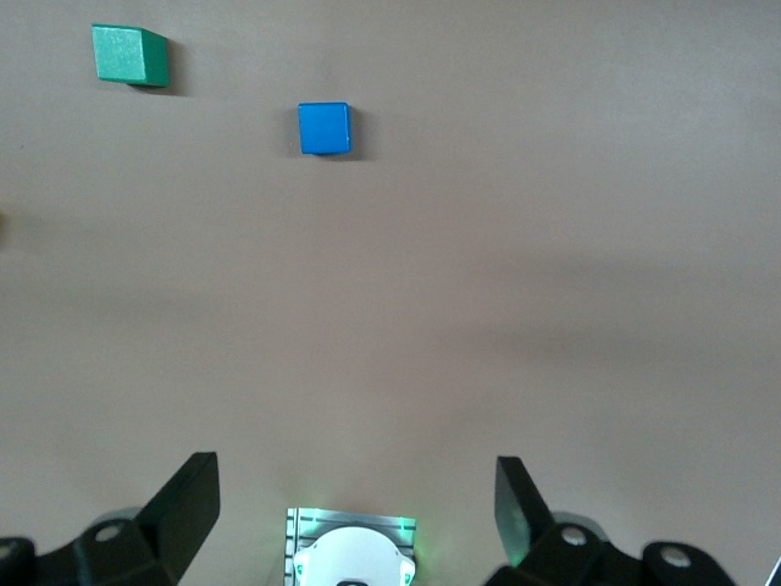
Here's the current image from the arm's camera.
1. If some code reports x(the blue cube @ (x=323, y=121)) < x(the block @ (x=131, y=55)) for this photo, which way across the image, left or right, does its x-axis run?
Left.
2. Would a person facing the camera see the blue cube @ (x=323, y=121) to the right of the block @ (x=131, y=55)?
No.
